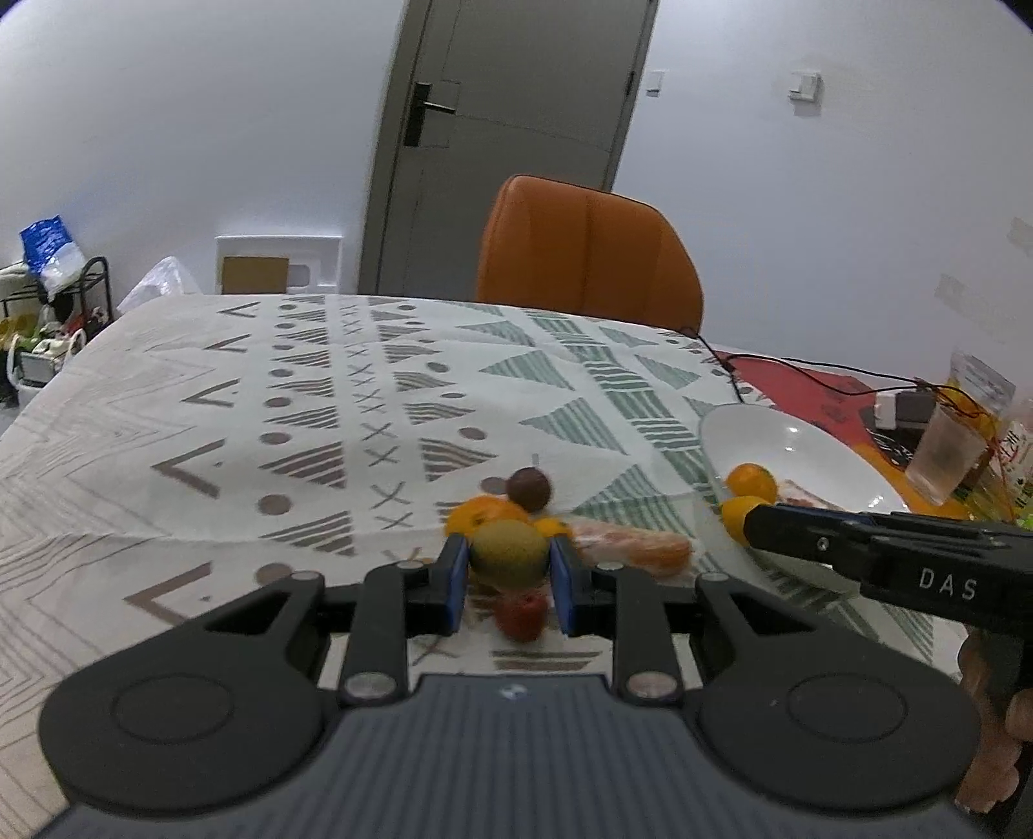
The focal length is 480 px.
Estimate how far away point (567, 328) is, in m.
0.535
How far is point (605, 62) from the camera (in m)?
1.365
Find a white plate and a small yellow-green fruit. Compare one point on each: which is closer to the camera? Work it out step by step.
White plate: at (794, 450), depth: about 36.3 cm
Small yellow-green fruit: at (507, 552), depth: about 14.1 cm
Depths: 14.1 < 36.3
Closer to the camera: small yellow-green fruit
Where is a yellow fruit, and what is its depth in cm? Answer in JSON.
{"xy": [747, 479], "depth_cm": 28.2}
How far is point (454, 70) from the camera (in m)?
1.266
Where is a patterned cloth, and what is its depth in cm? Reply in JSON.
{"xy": [220, 446], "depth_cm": 24.1}
